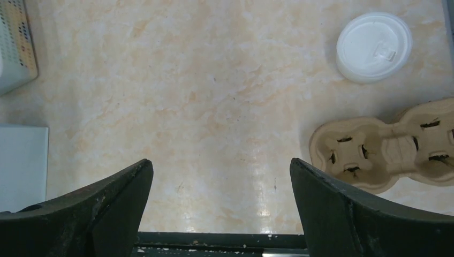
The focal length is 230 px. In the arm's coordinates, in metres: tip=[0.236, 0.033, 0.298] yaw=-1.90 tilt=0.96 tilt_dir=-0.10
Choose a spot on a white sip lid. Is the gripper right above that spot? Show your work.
White sip lid: pixel (374, 41)
Where the gripper would land: (273, 149)
Offset right in the image ~ 0.154 m
Offset up in the image ~ 0.159 m
Image right, in the arm's axes = (cos(yaw), sin(yaw)) = (cos(-1.90), sin(-1.90)) = (-0.323, -0.946)
Image up, in the arm's axes = (-sin(yaw), cos(yaw)) = (0.946, -0.323)
Move = offset right * image right + offset up * image up = 0.154 * (-0.323, -0.946) + 0.159 * (0.946, -0.323) = (0.101, -0.197) m
New position = tip + move = (0.236, 0.033) + (0.101, -0.197) = (0.337, -0.164) m
Distance to move = sqrt(0.101**2 + (-0.197)**2) = 0.221 m
Lined up (within 0.02 m)? 0.221 >= 0.02, so no
